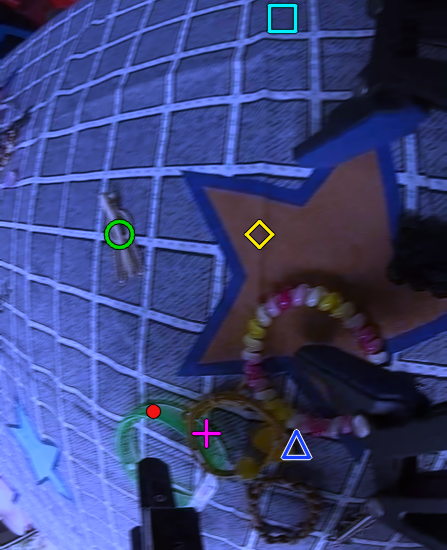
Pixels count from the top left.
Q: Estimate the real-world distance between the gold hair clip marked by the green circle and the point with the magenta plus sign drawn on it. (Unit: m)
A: 0.122m
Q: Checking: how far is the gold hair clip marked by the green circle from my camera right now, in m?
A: 0.168m
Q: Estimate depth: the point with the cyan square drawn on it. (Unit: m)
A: 0.122m
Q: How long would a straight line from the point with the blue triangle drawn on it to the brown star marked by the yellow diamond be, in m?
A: 0.105m
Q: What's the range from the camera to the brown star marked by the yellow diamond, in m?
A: 0.136m
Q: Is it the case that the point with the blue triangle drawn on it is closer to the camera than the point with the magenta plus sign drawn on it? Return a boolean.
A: true
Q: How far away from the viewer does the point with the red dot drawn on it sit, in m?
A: 0.160m
